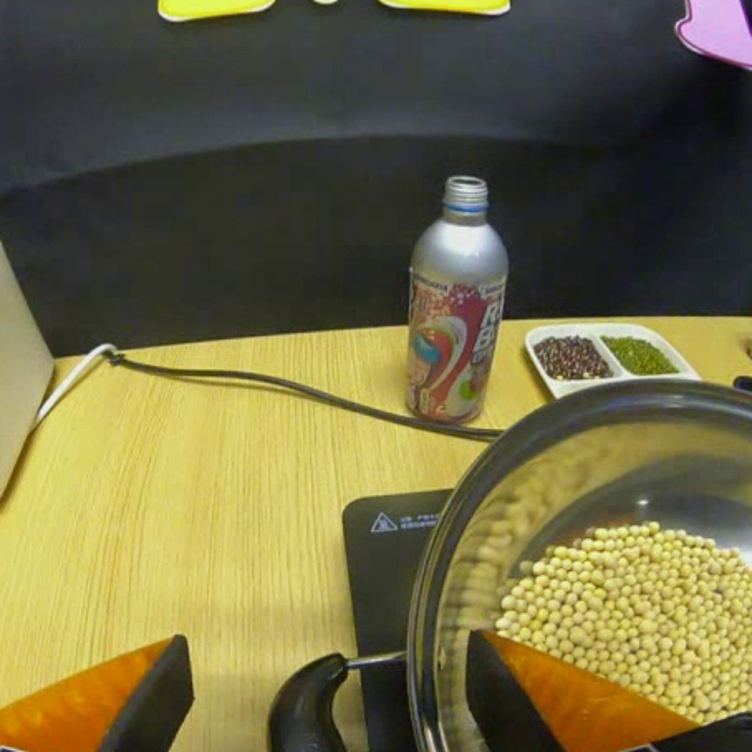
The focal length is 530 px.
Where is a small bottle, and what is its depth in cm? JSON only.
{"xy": [456, 265], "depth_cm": 26.9}
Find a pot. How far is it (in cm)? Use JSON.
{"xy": [693, 456], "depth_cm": 21.5}
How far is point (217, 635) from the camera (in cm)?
25.0
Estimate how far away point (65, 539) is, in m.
0.295
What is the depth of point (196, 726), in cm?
21.1
